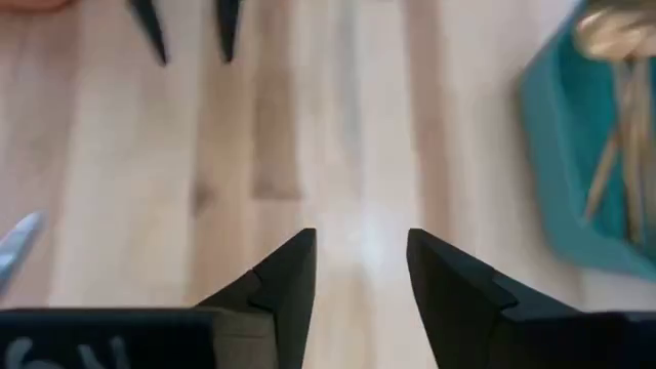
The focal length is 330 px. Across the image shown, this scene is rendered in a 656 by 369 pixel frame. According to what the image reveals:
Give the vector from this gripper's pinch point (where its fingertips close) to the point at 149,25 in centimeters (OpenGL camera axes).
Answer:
(-9.4, 9.1, -4.0)

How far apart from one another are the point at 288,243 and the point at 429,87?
0.783 feet

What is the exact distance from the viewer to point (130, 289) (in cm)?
22.4

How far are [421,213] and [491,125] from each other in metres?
0.102

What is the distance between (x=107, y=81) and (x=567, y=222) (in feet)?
1.187

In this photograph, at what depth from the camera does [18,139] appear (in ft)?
0.785

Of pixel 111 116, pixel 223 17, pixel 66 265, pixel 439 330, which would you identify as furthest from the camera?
pixel 111 116

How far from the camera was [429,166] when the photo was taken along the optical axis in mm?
269

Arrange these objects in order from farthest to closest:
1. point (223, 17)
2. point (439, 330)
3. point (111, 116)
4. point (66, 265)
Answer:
point (111, 116) > point (66, 265) > point (223, 17) > point (439, 330)

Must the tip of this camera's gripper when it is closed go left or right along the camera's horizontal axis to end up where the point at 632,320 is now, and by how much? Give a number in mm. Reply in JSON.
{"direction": "right", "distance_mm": 22}

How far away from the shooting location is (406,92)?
0.283m

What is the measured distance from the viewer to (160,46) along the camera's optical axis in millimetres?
155

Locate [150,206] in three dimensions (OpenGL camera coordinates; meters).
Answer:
(-0.132, -0.015, -0.238)

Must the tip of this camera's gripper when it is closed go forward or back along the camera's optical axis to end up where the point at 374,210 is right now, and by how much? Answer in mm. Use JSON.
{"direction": "forward", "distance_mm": 146}

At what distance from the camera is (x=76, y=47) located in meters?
0.261

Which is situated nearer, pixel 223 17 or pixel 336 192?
pixel 223 17

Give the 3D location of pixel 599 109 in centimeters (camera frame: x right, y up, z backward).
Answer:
(24.0, 6.9, -29.7)

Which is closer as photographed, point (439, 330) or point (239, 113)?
point (439, 330)

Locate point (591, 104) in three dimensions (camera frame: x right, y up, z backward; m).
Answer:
(0.234, 0.074, -0.297)

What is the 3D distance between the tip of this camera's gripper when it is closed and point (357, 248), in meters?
0.141

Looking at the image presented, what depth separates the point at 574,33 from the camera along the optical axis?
0.739 ft

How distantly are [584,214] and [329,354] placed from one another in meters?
0.196

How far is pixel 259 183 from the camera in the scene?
0.823 feet

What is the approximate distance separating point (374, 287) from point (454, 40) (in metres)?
0.229

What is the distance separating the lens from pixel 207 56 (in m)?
0.271

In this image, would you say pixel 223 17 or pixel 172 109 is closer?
pixel 223 17

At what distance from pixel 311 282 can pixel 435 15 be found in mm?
299
